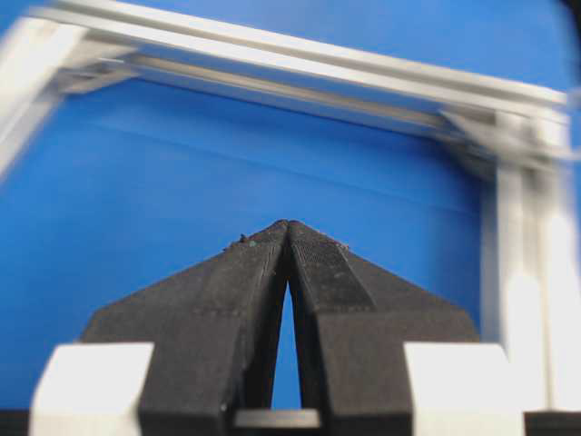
point (234, 82)/point (186, 239) farther from lens = Point (234, 82).
point (149, 29)/point (383, 310) farther from lens = Point (149, 29).
point (517, 345)/point (390, 217) farther from lens = Point (390, 217).
depth reading for point (506, 73) = 350 millimeters.
point (234, 82) ↔ point (506, 73) distance = 175 millimeters.
